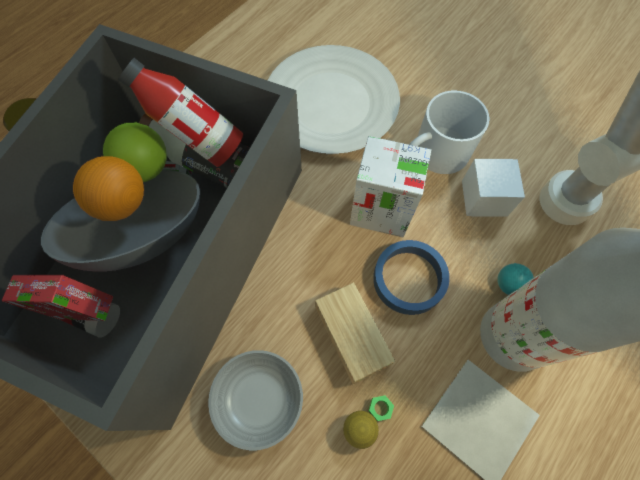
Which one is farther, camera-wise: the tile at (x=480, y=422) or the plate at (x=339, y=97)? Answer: The plate
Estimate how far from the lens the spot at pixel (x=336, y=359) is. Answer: 54.7 centimeters
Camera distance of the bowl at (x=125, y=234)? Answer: 56.1 centimeters
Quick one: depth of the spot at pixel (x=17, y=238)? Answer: 51.8 centimeters
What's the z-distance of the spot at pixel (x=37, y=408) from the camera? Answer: 125.1 centimeters
